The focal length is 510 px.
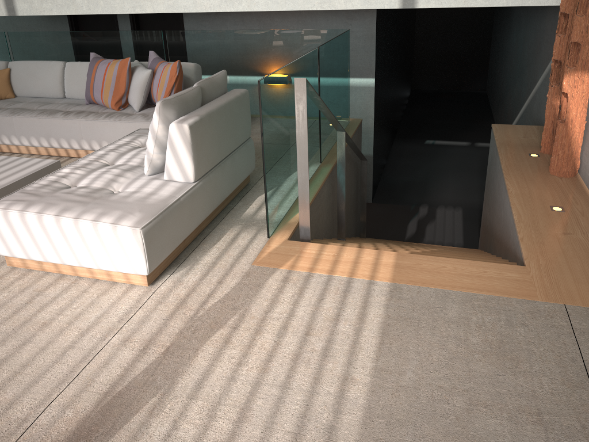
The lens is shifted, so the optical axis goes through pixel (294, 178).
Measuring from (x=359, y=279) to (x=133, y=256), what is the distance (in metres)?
1.17

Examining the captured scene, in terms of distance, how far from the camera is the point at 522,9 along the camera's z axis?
777 centimetres

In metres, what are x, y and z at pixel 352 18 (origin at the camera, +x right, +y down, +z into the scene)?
(0.72, -1.99, 6.32)

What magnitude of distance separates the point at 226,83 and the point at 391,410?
2.52 metres

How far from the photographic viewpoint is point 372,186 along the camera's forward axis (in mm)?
7065

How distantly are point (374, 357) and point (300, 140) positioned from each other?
131 centimetres

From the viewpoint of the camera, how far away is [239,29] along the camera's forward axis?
22.2 feet

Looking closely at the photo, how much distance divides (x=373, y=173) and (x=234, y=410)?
5367 millimetres

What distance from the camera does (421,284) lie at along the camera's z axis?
263cm

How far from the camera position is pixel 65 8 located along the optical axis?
5508 mm

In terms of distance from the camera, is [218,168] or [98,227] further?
[218,168]

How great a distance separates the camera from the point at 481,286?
2594mm

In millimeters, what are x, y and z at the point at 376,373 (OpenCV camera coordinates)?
(331, 790, 2056)

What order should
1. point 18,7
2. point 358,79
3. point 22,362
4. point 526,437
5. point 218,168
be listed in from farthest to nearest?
1. point 358,79
2. point 18,7
3. point 218,168
4. point 22,362
5. point 526,437

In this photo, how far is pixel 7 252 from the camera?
2822mm

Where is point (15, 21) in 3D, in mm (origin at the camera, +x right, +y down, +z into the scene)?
(-4241, -2387, 7719)

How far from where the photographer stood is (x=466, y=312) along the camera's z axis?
2.40m

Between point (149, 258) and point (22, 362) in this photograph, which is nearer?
point (22, 362)

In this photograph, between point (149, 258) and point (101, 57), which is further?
point (101, 57)

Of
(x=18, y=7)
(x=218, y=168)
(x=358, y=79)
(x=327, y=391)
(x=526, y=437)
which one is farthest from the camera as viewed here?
(x=358, y=79)

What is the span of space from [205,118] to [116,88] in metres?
2.02

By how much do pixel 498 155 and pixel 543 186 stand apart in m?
0.73

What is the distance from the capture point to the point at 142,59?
604cm
